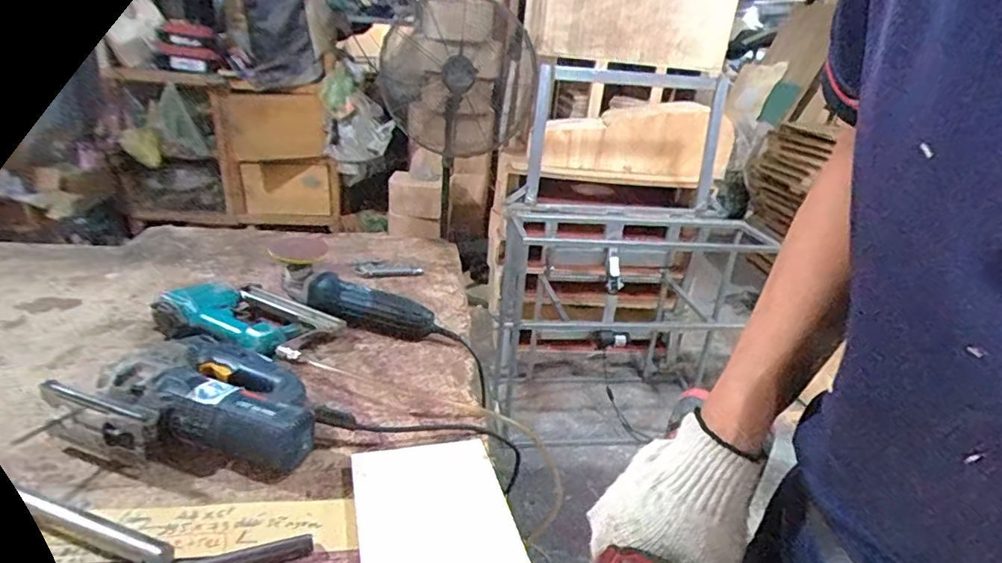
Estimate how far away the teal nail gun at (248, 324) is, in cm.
80.4
